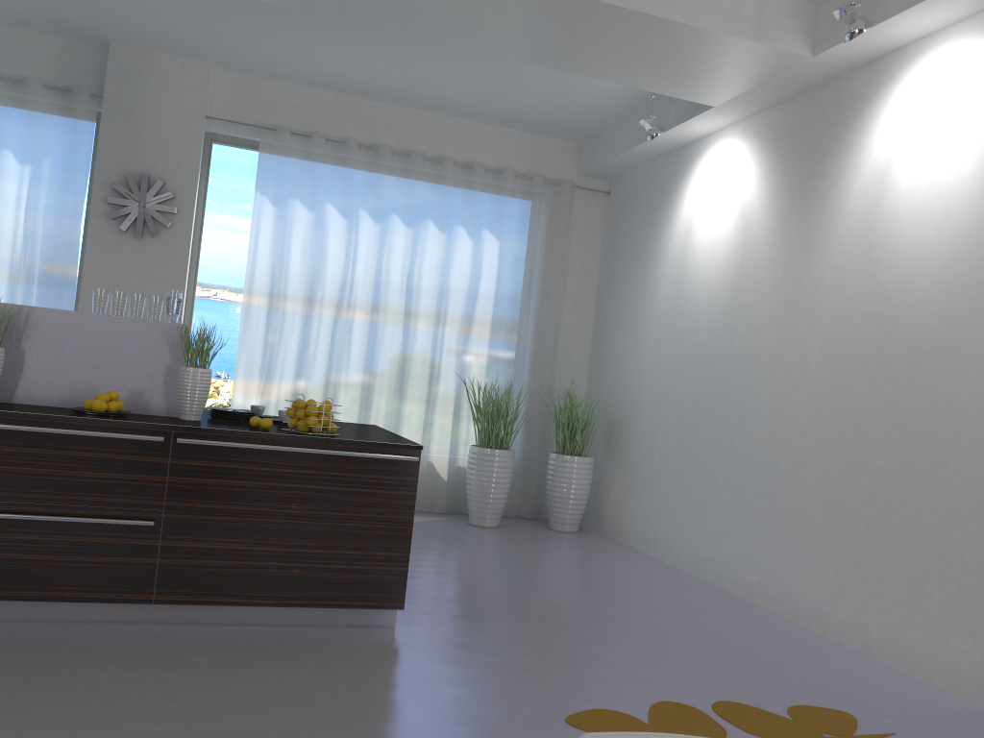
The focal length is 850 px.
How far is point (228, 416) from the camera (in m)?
4.355
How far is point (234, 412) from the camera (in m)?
4.356
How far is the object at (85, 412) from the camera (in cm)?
376.9
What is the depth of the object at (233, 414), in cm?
436.5
